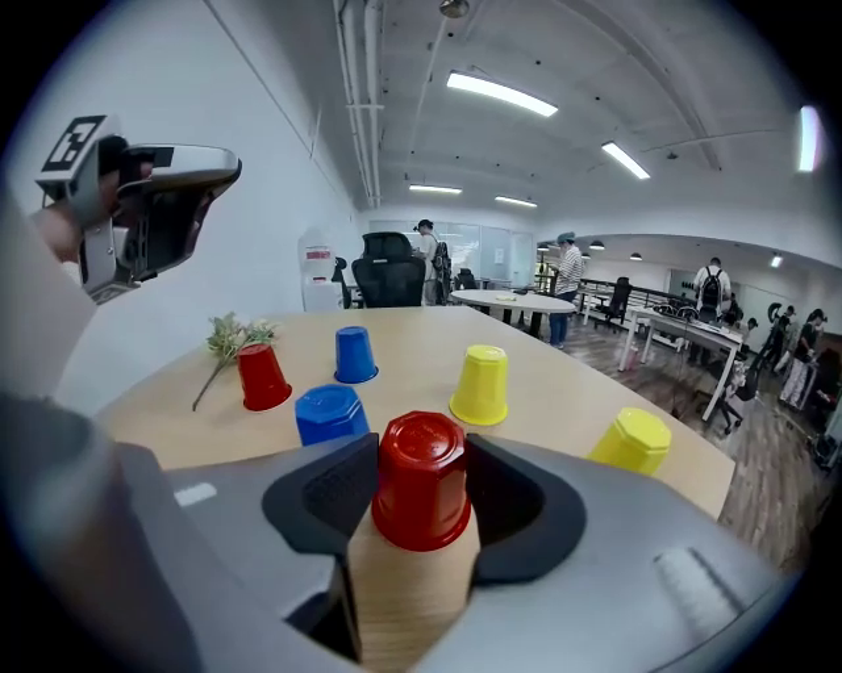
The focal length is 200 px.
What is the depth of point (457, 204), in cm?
466.6
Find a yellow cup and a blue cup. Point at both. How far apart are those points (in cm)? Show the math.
Yellow cup: pixel (478, 402), depth ≈ 20.6 cm
Blue cup: pixel (355, 360), depth ≈ 28.6 cm
Offset across the image ≈ 16.3 cm
Depth offset = 28.6 − 20.6 = 8.0 cm
Straight-line distance = √(offset across the image² + depth offset²) = √(16.3² + 8.0²) = 18.2 cm
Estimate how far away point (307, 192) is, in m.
1.47
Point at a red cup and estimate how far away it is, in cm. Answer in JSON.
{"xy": [267, 389], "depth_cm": 21.9}
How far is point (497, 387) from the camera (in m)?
0.20
